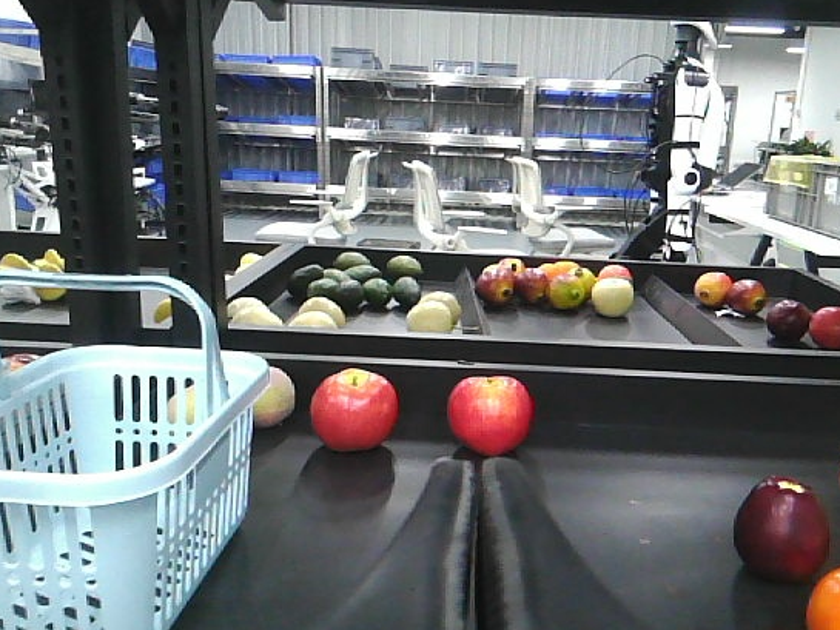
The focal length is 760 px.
Lining my fingers up with the basket at (117,484) takes a sideways move of 8.1 inches left.
Counting only the direction the gripper points, the basket at (117,484) is ahead of the jaw tips by 11.4 inches.
